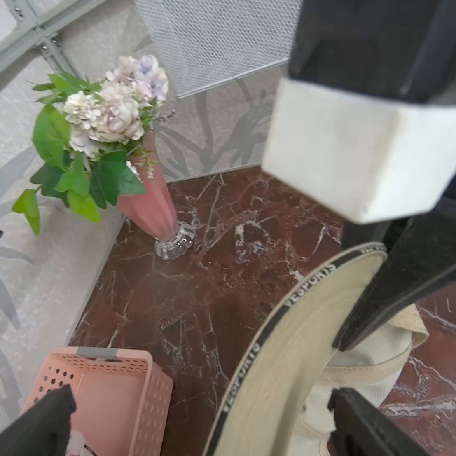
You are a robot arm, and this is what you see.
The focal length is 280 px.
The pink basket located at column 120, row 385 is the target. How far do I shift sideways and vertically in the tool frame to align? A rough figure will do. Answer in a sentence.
It's 13 cm to the left and 31 cm down.

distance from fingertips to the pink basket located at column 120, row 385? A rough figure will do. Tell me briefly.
42 cm, roughly.

